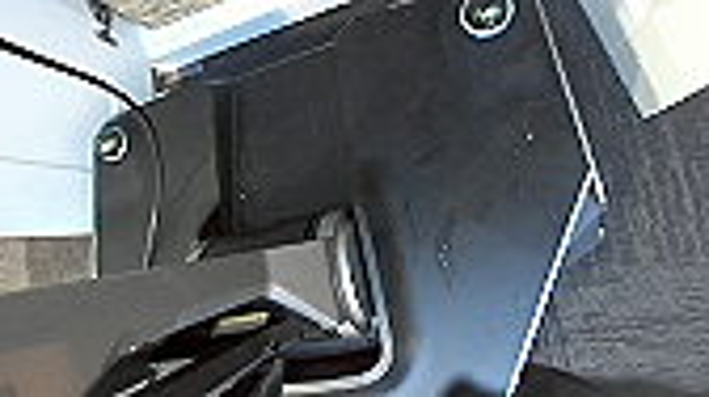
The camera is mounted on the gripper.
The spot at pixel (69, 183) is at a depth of fifty-nine centimetres.
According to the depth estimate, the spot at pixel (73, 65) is sixty-four centimetres from the camera.
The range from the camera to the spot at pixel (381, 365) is thirty-seven centimetres.
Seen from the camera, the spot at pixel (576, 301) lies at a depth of fifty-eight centimetres.
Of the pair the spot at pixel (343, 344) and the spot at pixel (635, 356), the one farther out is the spot at pixel (635, 356).
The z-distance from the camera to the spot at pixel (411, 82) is forty-three centimetres.
